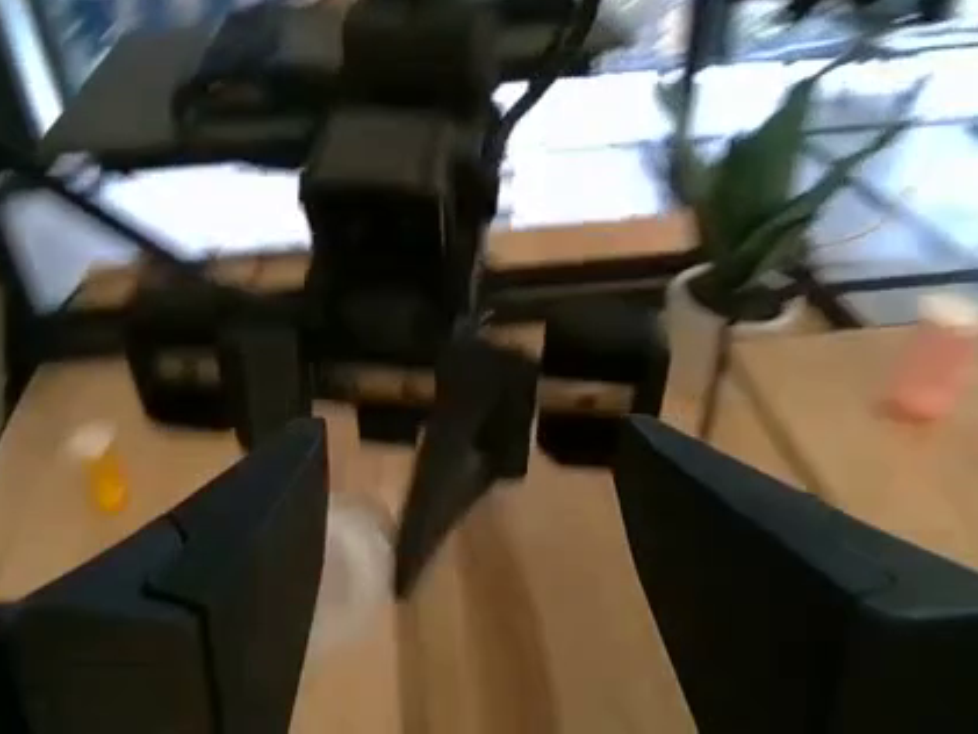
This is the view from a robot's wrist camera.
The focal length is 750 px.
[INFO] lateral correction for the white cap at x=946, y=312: Right
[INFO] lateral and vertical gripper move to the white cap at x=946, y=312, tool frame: 239 mm right and 64 mm down
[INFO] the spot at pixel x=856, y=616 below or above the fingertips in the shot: Below
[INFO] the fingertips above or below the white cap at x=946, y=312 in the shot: Below
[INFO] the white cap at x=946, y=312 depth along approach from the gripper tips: 232 mm
